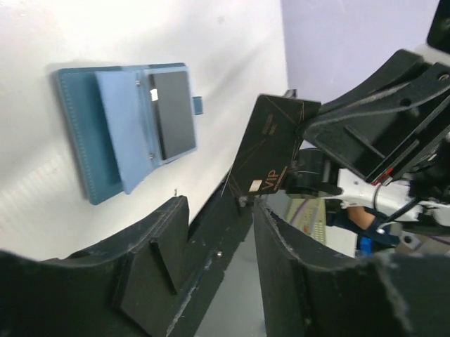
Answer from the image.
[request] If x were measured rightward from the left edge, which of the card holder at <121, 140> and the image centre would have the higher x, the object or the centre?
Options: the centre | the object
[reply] the centre
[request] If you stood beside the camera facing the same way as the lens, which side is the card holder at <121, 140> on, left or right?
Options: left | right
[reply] left
